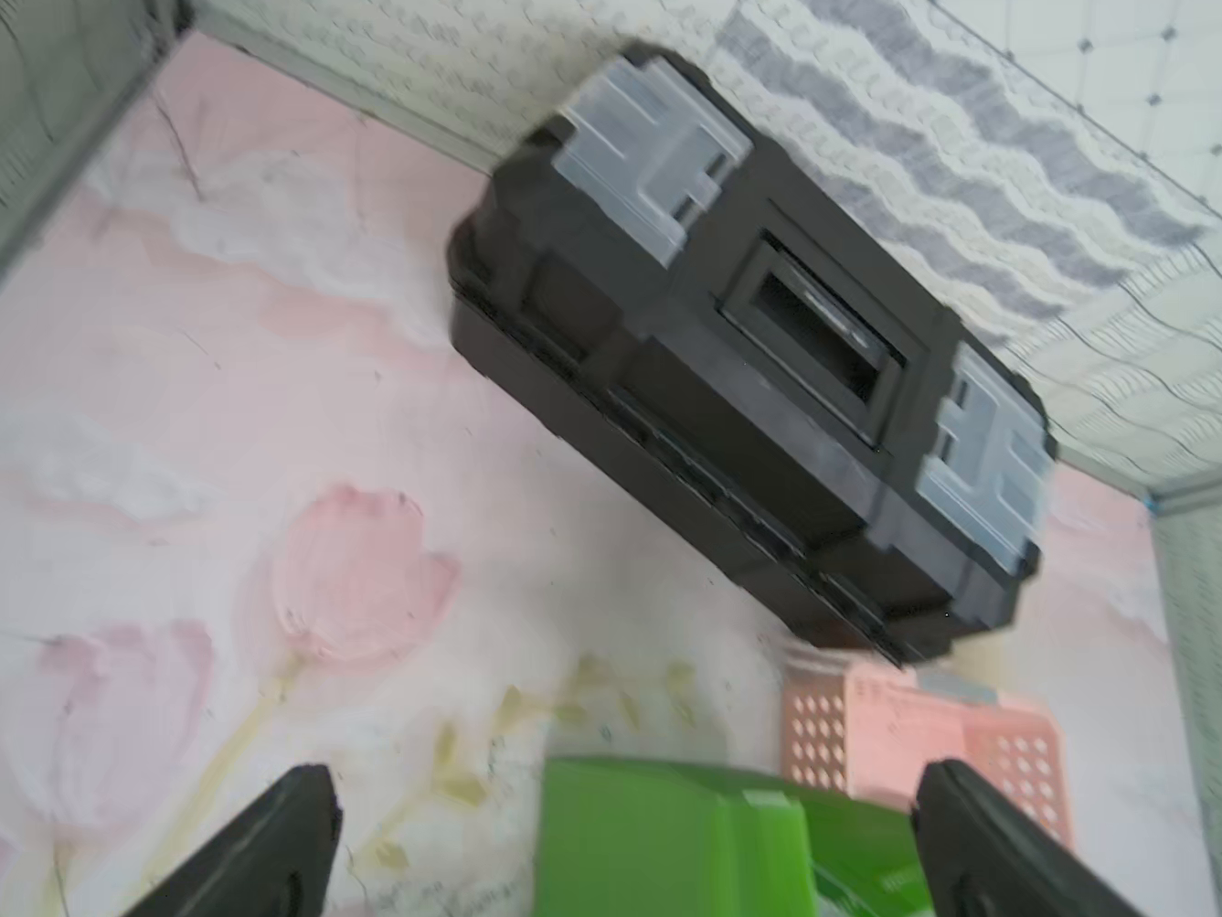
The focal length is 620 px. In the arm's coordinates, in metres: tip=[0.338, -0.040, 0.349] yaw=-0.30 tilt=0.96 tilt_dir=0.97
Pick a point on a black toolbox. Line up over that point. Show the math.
Black toolbox: pixel (683, 306)
Going straight down, the gripper lands at: (414, 764)
Offset right in the picture: about 0.099 m
Offset up in the picture: about 0.218 m
Picture right, in the arm's axes = (cos(yaw), sin(yaw)) = (cos(-0.30), sin(-0.30)) = (0.955, -0.296)
Picture up, in the arm's axes = (-sin(yaw), cos(yaw)) = (0.296, 0.955)
Move = offset right * picture right + offset up * picture up = 0.099 * (0.955, -0.296) + 0.218 * (0.296, 0.955) = (0.159, 0.179) m
Goal = tip + move = (0.338, -0.040) + (0.159, 0.179) = (0.497, 0.139) m
Distance to move = sqrt(0.159^2 + 0.179^2) = 0.239 m
Lined up to begin with (within 0.02 m)? 0.239 >= 0.02, so no
